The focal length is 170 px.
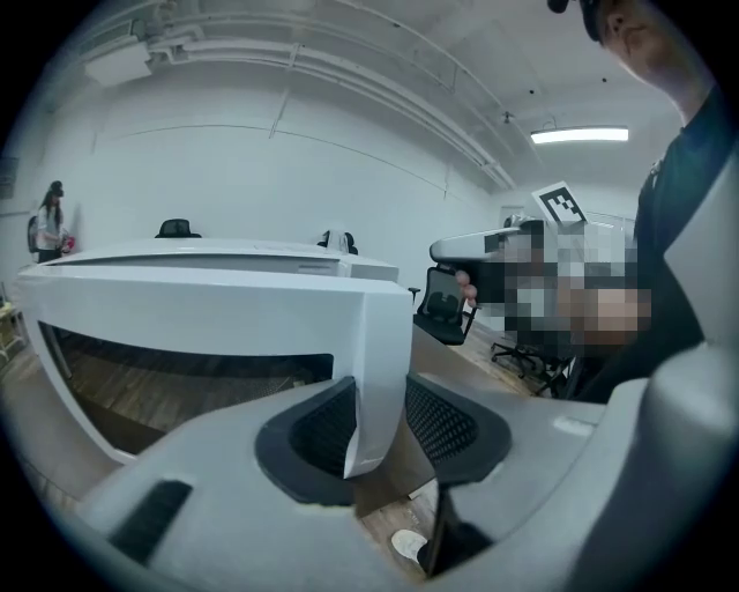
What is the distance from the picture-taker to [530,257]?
14.7cm

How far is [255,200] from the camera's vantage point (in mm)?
1460

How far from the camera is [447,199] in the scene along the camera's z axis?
251.9 centimetres

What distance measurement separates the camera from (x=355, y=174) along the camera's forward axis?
5.981 ft

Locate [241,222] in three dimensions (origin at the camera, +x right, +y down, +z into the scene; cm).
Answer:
(-136.3, -71.9, 146.4)

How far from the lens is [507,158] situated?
222.8cm

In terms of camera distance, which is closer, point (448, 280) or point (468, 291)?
point (468, 291)

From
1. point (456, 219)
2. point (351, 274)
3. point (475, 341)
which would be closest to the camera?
point (351, 274)

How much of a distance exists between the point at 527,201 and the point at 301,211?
11.937ft

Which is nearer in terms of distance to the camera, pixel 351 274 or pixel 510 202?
pixel 351 274

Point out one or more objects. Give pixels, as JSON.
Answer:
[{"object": "door", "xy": [231, 312]}]

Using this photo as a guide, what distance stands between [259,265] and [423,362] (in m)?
0.444

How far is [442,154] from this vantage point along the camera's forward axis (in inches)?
88.51

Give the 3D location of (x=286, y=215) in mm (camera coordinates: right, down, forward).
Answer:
(-935, -819, 1653)

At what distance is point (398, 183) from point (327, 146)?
1.011 m

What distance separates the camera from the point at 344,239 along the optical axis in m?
1.886

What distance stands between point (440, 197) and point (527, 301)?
287.4cm

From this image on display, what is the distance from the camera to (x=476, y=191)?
2793 mm
